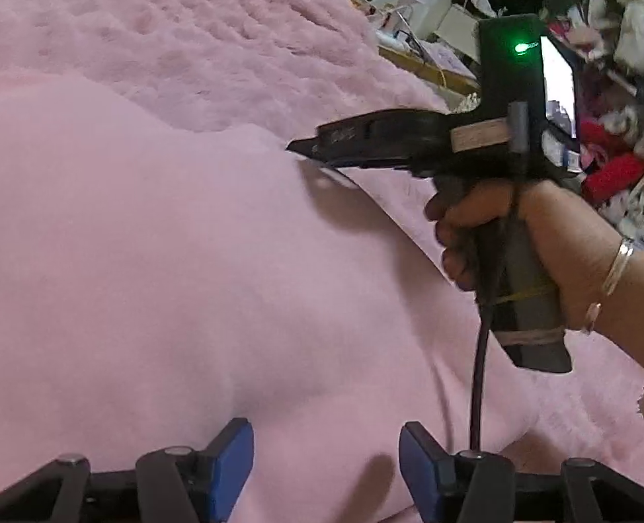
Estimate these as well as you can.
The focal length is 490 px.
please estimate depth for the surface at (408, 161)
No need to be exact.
26 cm.
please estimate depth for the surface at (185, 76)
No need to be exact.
48 cm.
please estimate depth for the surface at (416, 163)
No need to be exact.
26 cm.
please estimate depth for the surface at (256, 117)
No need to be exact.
46 cm.
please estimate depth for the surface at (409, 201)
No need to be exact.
45 cm.
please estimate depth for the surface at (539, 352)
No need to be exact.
23 cm.
